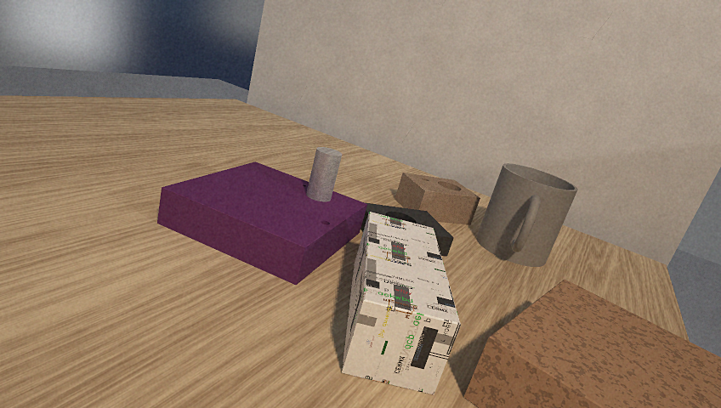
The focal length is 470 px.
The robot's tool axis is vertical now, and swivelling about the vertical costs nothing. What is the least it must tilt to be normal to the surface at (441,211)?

90 degrees.

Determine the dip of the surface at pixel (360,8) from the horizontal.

90 degrees.

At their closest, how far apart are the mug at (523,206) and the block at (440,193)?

0.9 inches.

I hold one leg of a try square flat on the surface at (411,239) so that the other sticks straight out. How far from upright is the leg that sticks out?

0 degrees.

